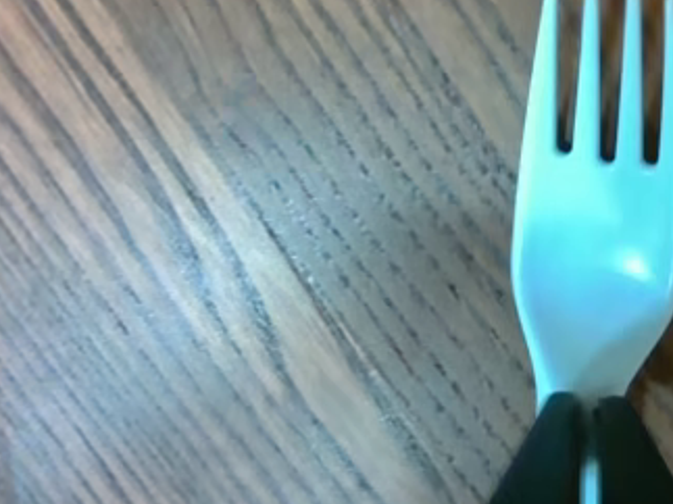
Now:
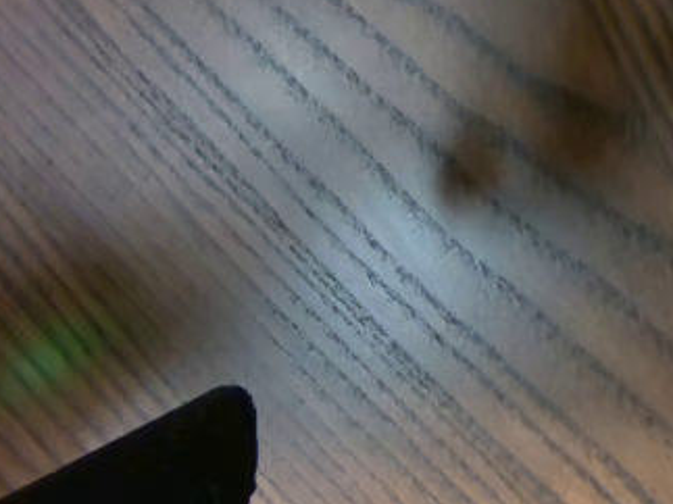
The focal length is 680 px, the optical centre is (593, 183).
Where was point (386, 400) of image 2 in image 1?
out of view
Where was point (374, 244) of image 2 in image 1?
out of view
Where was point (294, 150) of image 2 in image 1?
out of view
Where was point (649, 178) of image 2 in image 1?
out of view
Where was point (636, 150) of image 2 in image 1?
out of view
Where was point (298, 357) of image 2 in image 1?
out of view
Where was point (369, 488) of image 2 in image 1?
out of view
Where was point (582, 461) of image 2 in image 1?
out of view
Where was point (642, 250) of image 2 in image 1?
out of view
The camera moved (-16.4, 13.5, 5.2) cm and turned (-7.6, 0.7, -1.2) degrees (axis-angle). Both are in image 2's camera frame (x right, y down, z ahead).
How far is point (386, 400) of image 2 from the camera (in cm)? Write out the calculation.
Match in image 1: out of view, so can't triangulate
Depth ≈ 14.4 cm
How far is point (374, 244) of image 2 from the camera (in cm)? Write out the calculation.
Match in image 1: out of view, so can't triangulate
Depth ≈ 13.1 cm
